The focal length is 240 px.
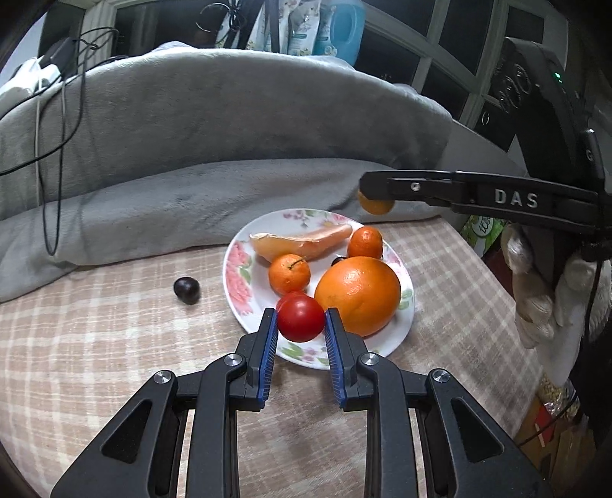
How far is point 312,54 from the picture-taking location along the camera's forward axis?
455mm

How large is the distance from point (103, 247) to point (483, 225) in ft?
2.860

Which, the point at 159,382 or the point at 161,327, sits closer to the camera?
the point at 159,382

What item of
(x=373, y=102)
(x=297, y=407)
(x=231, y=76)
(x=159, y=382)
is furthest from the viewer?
(x=373, y=102)

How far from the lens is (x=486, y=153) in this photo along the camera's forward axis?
0.437 m

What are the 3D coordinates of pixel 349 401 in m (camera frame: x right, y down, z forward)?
(0.016, 0.048, 0.066)

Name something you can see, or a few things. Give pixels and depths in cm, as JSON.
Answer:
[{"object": "dark plum", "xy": [186, 290], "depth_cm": 18.6}, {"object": "pale fruit wedge", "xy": [302, 243], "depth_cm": 21.8}, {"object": "floral plate", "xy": [234, 276], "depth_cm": 19.0}, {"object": "big pebbled orange", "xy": [358, 295], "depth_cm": 16.0}]

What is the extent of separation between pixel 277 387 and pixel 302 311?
0.090 meters

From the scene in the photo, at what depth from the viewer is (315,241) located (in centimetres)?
22.4

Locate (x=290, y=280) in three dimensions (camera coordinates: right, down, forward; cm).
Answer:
(-0.9, 2.2, 19.6)

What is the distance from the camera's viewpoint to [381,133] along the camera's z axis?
0.953 feet

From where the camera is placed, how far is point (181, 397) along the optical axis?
0.202 ft

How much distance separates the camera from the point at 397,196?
0.130 metres

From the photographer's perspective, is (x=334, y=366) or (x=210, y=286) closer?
(x=334, y=366)

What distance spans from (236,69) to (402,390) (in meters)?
0.264

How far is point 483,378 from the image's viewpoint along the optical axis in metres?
0.180

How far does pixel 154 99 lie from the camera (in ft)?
0.503

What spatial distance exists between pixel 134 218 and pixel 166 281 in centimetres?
7.0
